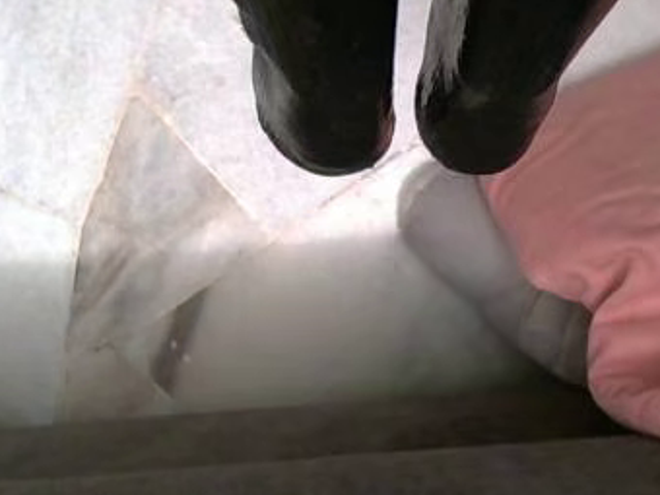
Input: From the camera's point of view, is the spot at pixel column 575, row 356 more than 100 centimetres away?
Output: Nope
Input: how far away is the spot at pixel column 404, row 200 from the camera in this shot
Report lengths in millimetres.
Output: 653 millimetres
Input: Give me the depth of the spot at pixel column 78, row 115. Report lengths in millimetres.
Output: 656 millimetres
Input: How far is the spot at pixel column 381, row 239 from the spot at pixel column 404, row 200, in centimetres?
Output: 4.3 centimetres
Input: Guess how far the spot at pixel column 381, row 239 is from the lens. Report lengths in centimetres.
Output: 67.4 centimetres
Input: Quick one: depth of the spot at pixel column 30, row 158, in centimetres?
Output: 66.7 centimetres
